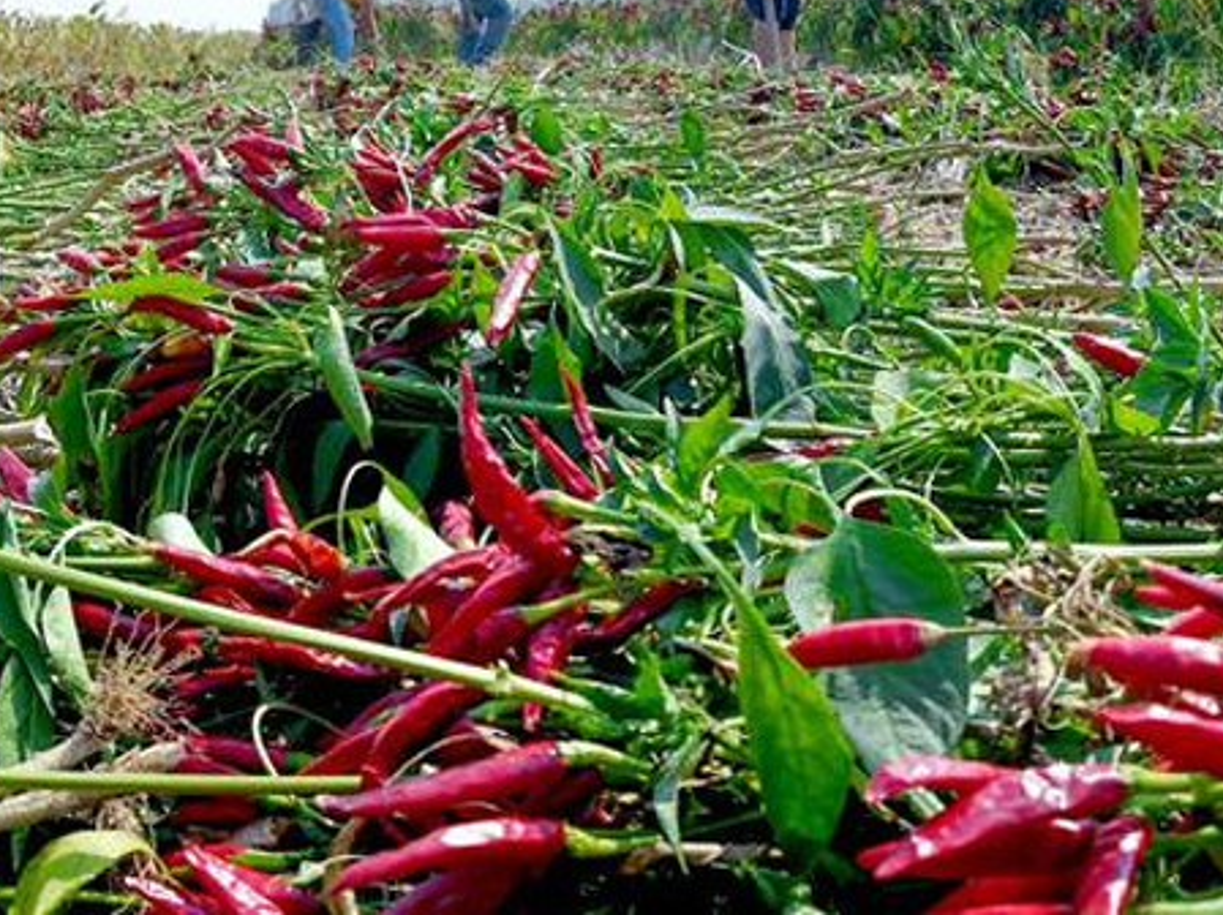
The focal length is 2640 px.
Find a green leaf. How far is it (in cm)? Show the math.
Pixel: (791, 742)
Edges: (747, 603), (821, 851)
Size in the image = √((821 − 747)² + (851 − 603)²) = 259 px
True size ≈ 6.9 cm
Distance = focal length × true size ÷ size in the image = 2640 × 6.9 ÷ 259 = 70.3 cm
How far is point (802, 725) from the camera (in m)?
0.703
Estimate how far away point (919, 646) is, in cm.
71.9
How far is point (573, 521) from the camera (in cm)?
88.0
